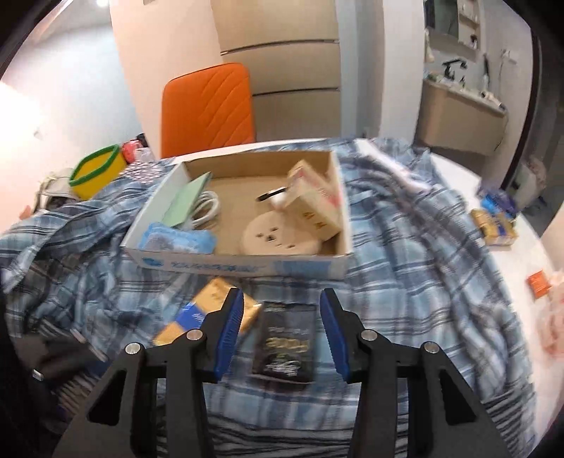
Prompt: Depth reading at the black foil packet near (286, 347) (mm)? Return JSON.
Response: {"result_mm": 145}

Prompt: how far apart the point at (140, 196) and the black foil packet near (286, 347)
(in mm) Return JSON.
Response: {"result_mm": 345}

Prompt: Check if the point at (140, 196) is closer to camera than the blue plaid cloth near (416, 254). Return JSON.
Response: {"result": false}

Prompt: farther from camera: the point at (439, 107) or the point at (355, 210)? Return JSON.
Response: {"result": "point at (439, 107)"}

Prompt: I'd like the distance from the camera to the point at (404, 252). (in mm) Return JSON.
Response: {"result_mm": 203}

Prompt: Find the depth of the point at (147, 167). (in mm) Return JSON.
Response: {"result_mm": 378}

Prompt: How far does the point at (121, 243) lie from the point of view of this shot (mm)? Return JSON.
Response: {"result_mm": 248}

